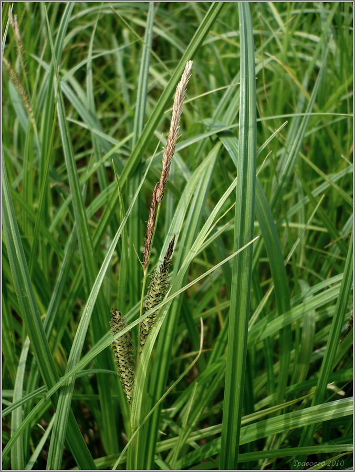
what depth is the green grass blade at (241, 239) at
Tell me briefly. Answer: Looks like 235mm.
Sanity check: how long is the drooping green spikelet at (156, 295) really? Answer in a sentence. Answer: That's around 39mm.
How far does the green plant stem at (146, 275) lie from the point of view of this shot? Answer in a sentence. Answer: It's 219mm away.
